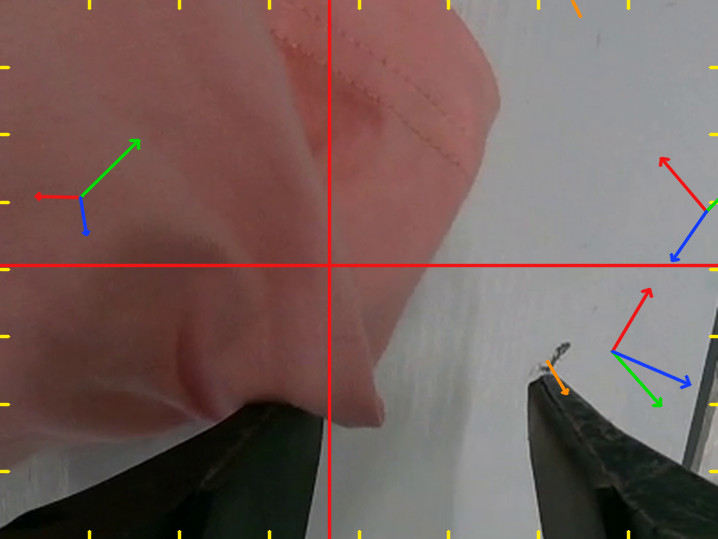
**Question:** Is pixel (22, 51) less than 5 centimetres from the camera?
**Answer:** No

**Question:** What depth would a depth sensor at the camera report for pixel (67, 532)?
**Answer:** Around 6.9 centimetres

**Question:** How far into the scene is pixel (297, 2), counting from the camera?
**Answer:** Around 12.4 centimetres

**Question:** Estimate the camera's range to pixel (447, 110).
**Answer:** Around 13.9 centimetres

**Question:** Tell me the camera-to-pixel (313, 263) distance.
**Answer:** Around 12.5 centimetres

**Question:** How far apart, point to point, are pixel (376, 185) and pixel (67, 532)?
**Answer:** Around 8.3 centimetres

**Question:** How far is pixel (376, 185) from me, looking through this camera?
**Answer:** Around 13.4 centimetres

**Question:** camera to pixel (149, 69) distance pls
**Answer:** Around 11.2 centimetres

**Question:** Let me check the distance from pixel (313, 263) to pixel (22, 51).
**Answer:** Around 5.2 centimetres

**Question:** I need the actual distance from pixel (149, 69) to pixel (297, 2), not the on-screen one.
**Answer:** Around 2.8 centimetres

